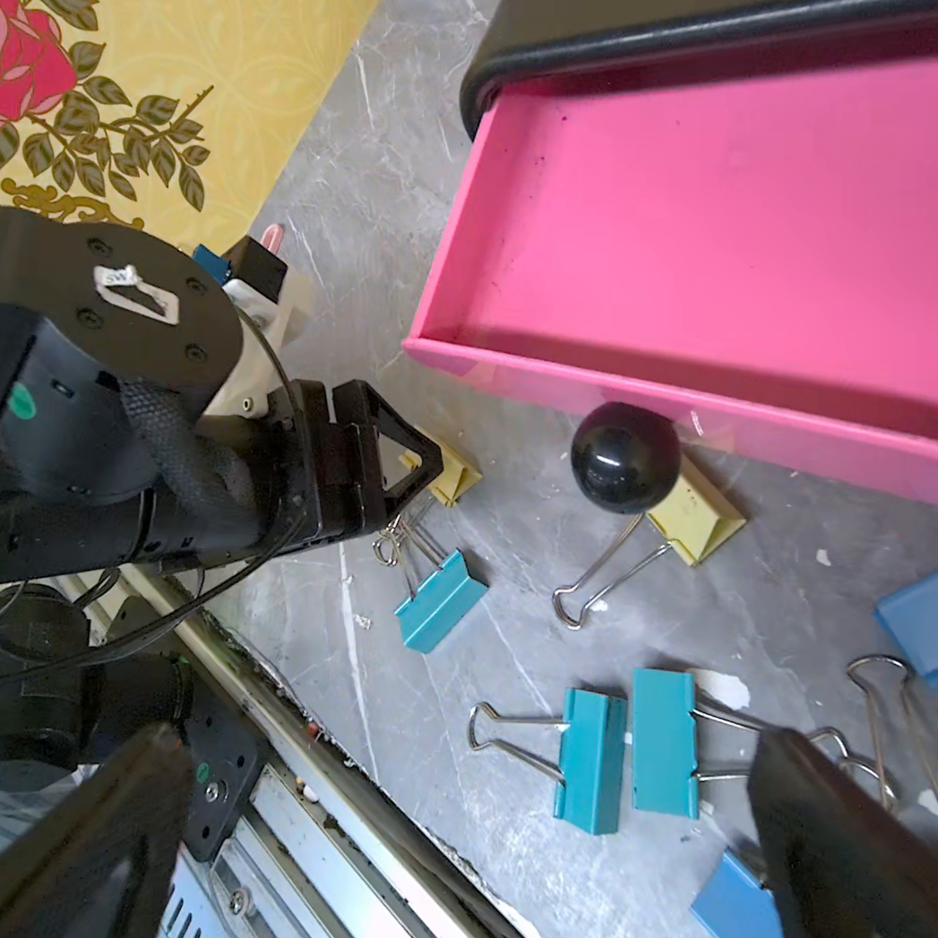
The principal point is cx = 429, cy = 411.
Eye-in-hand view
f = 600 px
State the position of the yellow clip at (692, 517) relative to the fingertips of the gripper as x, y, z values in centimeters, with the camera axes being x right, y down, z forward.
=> (10.7, -0.7, 18.2)
